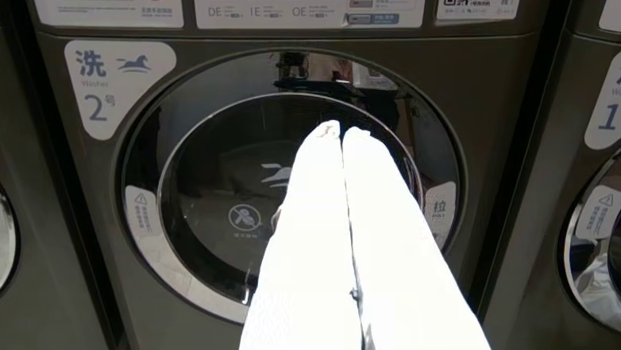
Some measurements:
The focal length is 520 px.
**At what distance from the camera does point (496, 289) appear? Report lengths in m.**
0.981 m

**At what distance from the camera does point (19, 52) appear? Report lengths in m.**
0.730 m

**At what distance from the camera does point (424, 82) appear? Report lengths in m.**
0.719 m

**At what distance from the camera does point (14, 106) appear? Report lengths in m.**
0.755 m

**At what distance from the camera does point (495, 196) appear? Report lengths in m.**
0.872 m

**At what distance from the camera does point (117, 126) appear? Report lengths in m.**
0.746 m

